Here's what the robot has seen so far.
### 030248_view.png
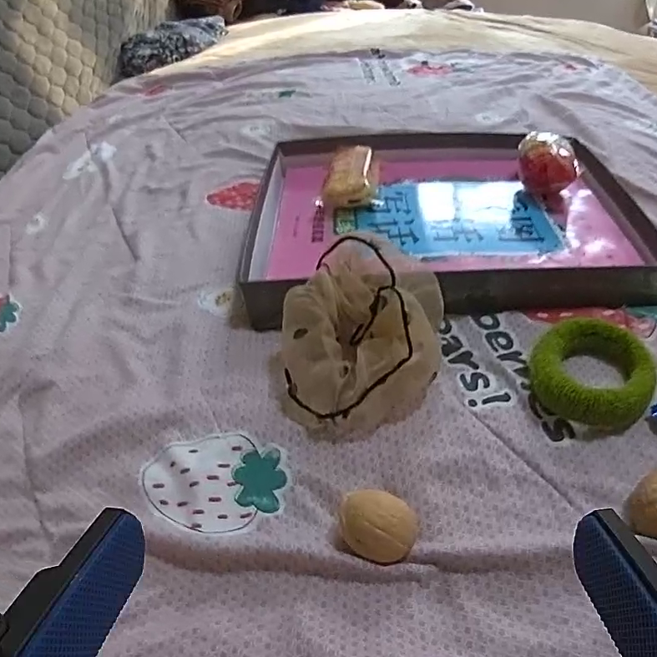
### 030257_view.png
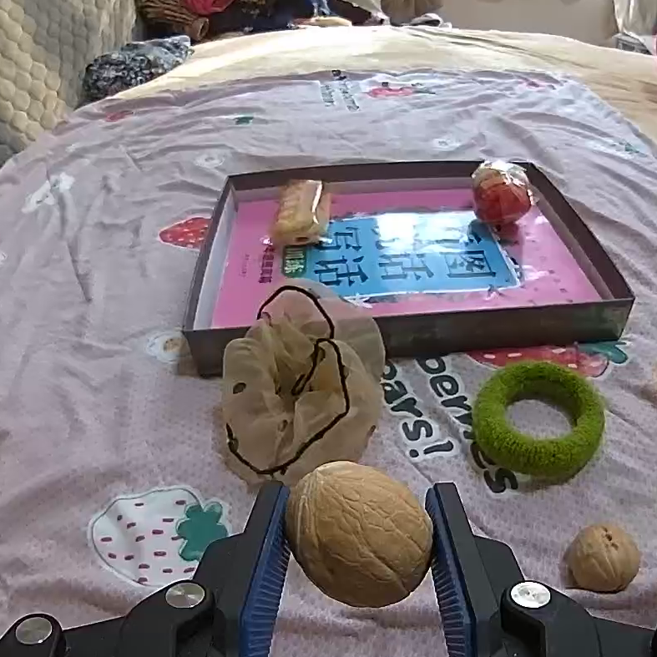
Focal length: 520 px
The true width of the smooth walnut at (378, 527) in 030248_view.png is 3 cm.
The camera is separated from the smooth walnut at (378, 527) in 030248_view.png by 20 cm.
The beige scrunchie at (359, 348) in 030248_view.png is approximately 8 cm in width.
